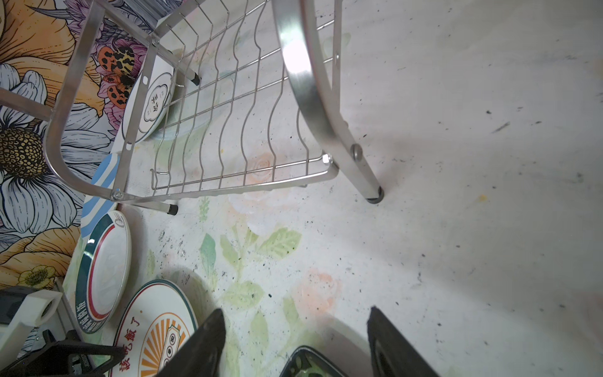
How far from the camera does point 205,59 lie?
392mm

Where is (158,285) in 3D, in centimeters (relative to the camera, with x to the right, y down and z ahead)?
(-19.0, 11.1, 29.4)

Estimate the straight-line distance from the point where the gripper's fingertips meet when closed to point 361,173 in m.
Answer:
0.087

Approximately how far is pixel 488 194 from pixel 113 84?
32.24 inches

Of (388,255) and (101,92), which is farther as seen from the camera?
(101,92)

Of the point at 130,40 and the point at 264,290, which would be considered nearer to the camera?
the point at 264,290

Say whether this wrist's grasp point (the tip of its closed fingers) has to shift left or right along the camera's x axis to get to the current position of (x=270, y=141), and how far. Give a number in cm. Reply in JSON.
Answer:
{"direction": "left", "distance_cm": 3.0}

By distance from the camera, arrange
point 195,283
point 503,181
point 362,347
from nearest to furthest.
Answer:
1. point 503,181
2. point 362,347
3. point 195,283

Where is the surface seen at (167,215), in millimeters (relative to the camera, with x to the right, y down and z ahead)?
(-213, 25, 350)

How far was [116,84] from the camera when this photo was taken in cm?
58.3

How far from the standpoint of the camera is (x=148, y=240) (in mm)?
365

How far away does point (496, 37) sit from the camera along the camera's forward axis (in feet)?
0.542

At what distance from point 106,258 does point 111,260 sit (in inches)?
0.92

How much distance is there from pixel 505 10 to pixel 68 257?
921 mm

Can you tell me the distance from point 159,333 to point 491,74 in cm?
44.9

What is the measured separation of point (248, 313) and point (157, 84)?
50.2 cm

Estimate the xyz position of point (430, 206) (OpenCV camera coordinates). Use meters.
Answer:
(0.105, 0.005, 0.164)

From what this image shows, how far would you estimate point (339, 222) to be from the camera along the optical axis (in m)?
0.198

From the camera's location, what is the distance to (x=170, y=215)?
0.345 meters

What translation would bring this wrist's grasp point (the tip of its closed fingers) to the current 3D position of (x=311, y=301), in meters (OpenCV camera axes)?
(0.016, 0.038, 0.102)

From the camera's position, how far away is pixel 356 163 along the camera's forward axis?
0.120 metres

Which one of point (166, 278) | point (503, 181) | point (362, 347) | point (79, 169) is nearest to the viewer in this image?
point (503, 181)

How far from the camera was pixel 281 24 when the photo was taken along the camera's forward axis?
73 millimetres

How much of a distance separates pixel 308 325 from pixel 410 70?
0.238 m

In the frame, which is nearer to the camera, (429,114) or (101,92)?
(429,114)

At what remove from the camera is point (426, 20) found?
7.68 inches

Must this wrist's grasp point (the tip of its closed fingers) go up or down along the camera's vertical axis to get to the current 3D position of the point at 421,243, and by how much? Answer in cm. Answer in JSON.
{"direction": "up", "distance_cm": 1.9}
